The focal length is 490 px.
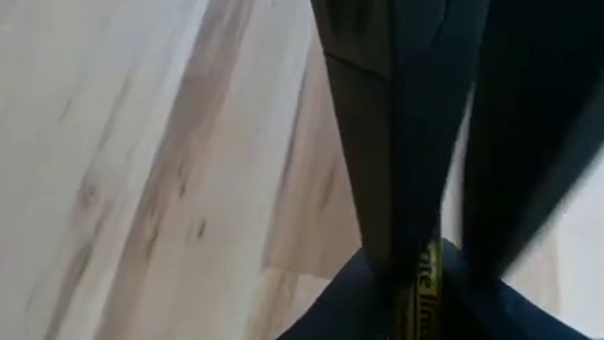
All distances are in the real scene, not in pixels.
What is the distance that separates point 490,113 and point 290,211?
0.117 meters

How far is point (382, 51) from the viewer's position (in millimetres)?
58

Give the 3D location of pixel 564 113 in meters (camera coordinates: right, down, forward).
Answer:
(0.037, -0.008, 0.066)

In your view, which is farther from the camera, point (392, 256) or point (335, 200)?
point (335, 200)

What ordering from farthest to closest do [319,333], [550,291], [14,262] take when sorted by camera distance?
[550,291] → [14,262] → [319,333]

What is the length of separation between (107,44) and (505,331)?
171 millimetres

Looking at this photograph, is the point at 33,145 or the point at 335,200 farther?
the point at 335,200

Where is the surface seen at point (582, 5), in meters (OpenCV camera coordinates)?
(0.037, -0.022, 0.061)

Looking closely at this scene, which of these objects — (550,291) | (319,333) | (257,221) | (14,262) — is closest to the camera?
(319,333)

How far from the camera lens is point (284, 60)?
20.4 centimetres

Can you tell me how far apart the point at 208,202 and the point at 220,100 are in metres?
0.040

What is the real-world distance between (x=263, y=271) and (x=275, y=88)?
0.073 metres

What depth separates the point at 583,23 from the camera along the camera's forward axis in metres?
0.061

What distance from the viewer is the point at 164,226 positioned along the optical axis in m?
0.169

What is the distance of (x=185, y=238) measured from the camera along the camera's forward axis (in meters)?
0.170

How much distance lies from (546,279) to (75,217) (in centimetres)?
18.6

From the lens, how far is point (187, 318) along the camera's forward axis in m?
0.161

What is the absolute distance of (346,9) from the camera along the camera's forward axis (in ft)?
0.198

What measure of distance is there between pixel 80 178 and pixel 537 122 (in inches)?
5.73

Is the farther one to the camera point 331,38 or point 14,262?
point 14,262

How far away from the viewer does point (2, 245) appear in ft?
0.509

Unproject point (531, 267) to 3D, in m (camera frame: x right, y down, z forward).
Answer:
(0.101, 0.043, 0.204)

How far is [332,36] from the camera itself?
0.065 meters
